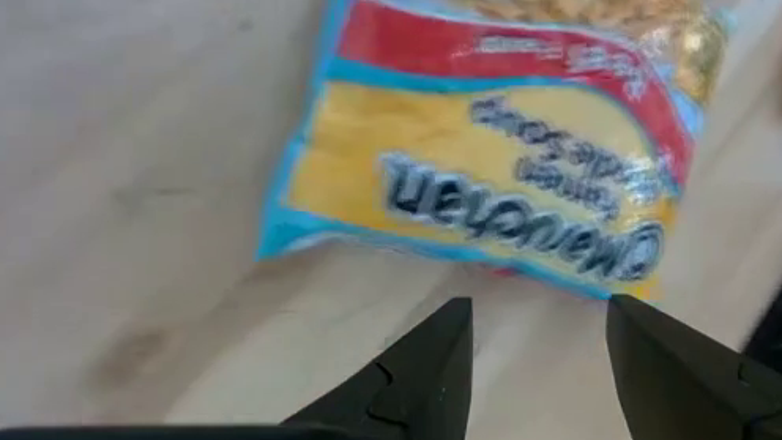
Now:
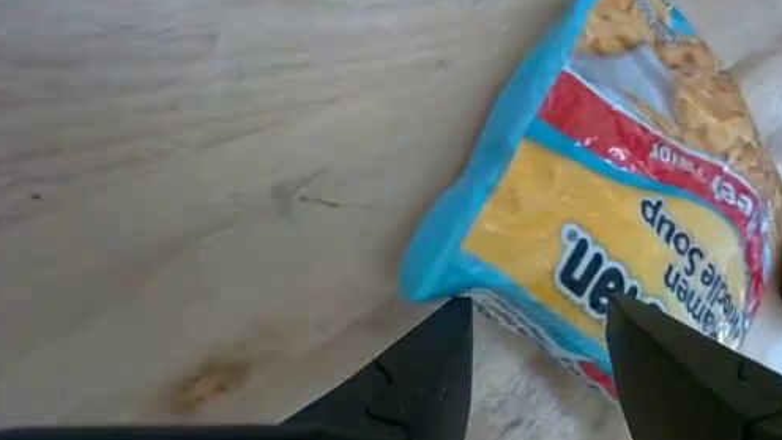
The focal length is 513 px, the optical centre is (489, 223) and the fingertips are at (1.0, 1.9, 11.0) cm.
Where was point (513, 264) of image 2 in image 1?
[338, 205]
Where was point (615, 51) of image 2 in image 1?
out of view
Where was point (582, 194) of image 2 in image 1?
[398, 119]
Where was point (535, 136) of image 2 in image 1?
[338, 76]
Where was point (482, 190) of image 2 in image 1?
[295, 145]
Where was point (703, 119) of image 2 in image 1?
out of view
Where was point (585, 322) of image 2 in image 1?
[436, 236]
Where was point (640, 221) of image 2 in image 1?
[473, 126]
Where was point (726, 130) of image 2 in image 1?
out of view
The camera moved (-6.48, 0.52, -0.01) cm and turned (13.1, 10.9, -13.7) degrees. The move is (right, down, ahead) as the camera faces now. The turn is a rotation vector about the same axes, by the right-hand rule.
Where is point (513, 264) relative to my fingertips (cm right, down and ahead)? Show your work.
In image 1: (338, 205)
Lens distortion: small
With the camera's turn undone = (338, 205) rotated by (-13.1, -10.9, 13.7) degrees = (217, 275)
Shift in x = 217 - 513 = -296 px
Pixels from centre = 217 - 489 = -272 px
Depth = (focal length · move right - pixels from centre · move ahead) / shift = (513 · (-6.48) - (-272) · (-0.01)) / (-296) = (-3324.24 - 2.72) / (-296) = -3326.96 / (-296) = 11.2 cm
Right of the camera = (x - centre x) · depth / focal length = (513 - 489) · 11.2 / 513 = 0.5 cm
Down from the camera = (y - centre y) · depth / focal length = (264 - 223) · 11.2 / 513 = 0.9 cm
From the fingertips = (right, down, depth) - fingertips = (0.5, 0.9, 11.2) - (1.0, 1.9, 11.0) = (-0.5, -1.0, 0.2) cm
Would the fingertips close on that exact spot? maybe
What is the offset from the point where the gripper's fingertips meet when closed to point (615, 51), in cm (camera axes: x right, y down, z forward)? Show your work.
In image 1: out of view, so can't triangulate
Depth ≈ 12.8 cm
Right of the camera = (x - centre x) · depth / focal length = (615 - 489) · 12.8 / 513 = 3.1 cm
Down from the camera = (y - centre y) · depth / focal length = (51 - 223) · 12.8 / 513 = -4.3 cm
From the fingertips = (right, down, depth) - fingertips = (3.1, -4.3, 12.8) - (1.0, 1.9, 11.0) = (2.1, -6.2, 1.8) cm
Would the fingertips close on that exact spot? no
